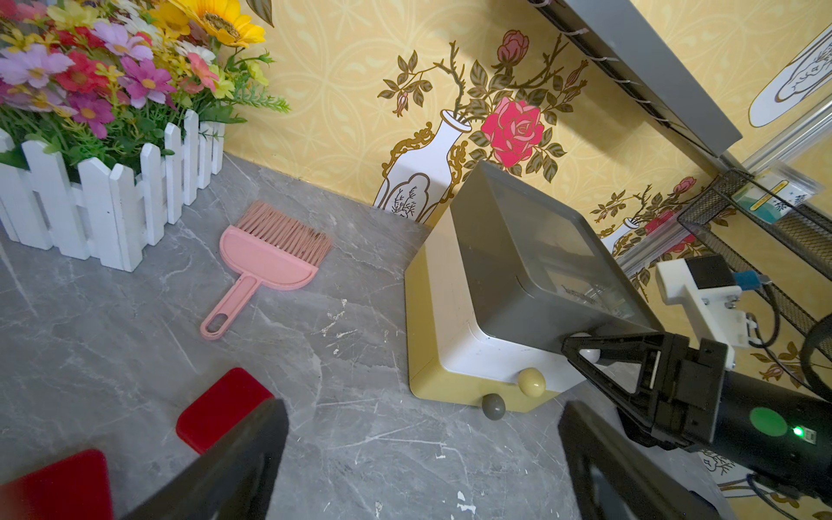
- Euclidean distance to the pink brush near (273, 250) from fingertips: 35.3 centimetres
- end effector tip to the yellowish knob near (530, 380) distance: 27.2 centimetres
